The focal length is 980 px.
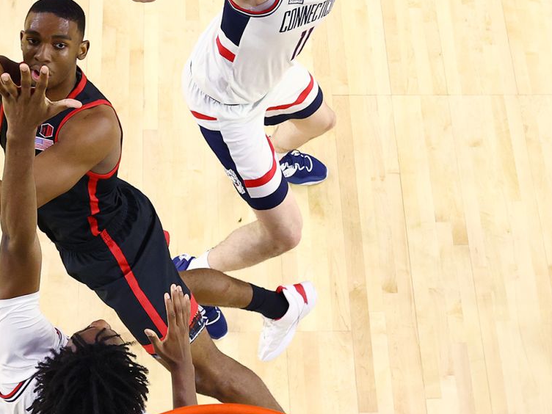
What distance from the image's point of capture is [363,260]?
451 cm

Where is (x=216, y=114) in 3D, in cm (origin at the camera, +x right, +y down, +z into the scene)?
(-24, -37, 392)

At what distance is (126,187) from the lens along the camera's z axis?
353cm

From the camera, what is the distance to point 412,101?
4.97m

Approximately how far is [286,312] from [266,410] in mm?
1182

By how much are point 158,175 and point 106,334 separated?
1.96 m

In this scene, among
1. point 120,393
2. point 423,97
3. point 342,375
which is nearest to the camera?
point 120,393

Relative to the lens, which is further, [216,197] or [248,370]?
[216,197]

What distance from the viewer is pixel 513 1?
5.34 m

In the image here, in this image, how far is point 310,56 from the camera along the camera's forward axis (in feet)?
16.7

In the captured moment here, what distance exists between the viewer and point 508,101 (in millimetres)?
4998

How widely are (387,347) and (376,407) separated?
0.92ft

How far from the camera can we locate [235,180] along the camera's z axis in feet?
13.3

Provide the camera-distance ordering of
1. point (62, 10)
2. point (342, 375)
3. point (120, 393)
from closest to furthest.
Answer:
1. point (120, 393)
2. point (62, 10)
3. point (342, 375)

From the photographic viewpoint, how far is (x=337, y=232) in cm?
459

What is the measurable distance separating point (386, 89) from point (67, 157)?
2.33 metres

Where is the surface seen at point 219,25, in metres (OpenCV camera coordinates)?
(-0.23, -0.72, 3.87)

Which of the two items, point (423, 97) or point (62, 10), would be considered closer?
point (62, 10)

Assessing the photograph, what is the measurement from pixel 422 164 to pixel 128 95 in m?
1.50

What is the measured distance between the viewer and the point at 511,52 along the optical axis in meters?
5.16

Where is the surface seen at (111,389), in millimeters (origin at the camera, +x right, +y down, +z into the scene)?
(-445, 494, 2633)

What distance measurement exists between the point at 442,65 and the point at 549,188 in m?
0.85

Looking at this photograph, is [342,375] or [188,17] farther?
[188,17]
